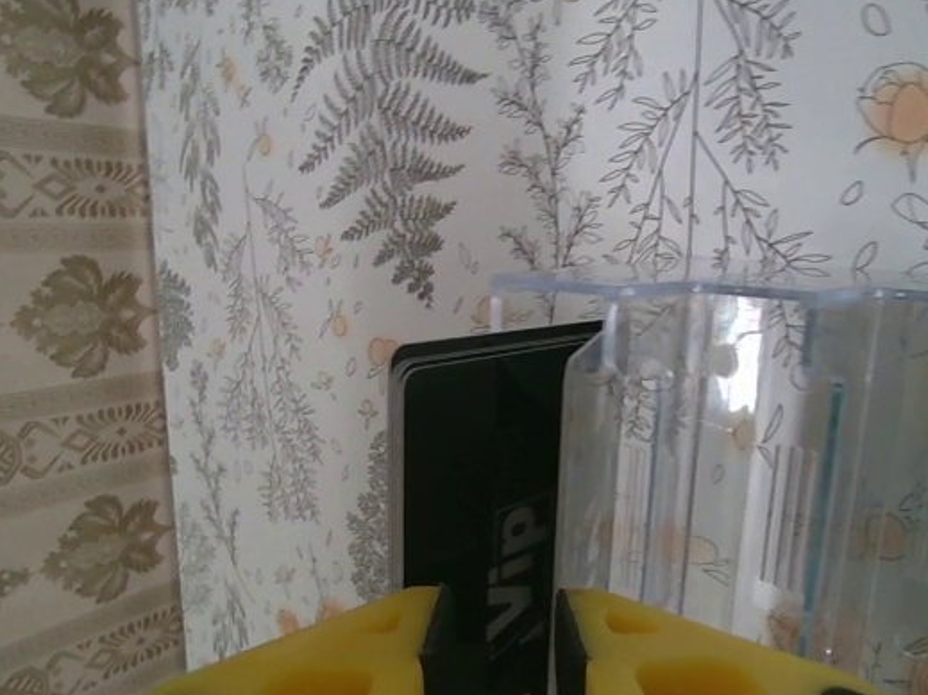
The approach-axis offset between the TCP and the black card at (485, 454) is 3.0 centimetres.
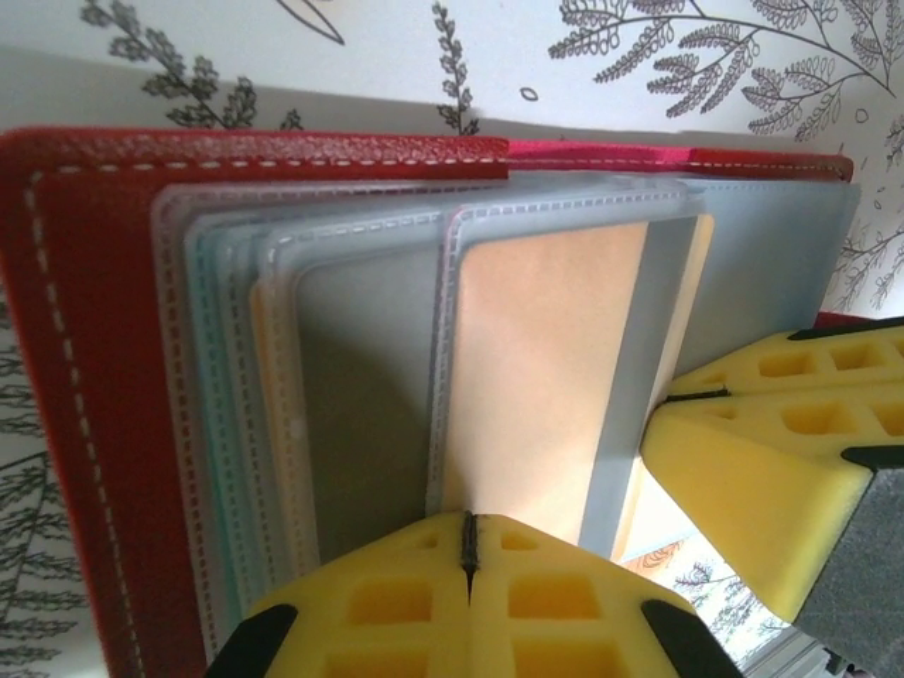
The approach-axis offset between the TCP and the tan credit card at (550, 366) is 0.9 centimetres.
